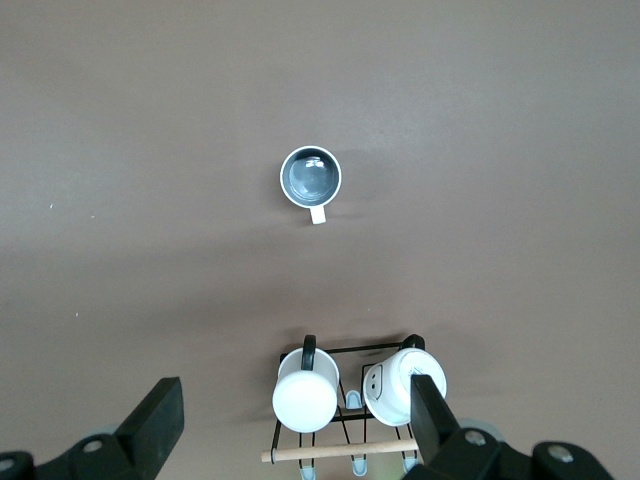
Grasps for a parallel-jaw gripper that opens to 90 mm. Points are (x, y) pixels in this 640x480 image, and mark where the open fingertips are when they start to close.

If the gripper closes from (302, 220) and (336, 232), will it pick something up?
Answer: No

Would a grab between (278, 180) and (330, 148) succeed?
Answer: Yes

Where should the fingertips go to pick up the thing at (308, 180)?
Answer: [[278, 180], [337, 197]]

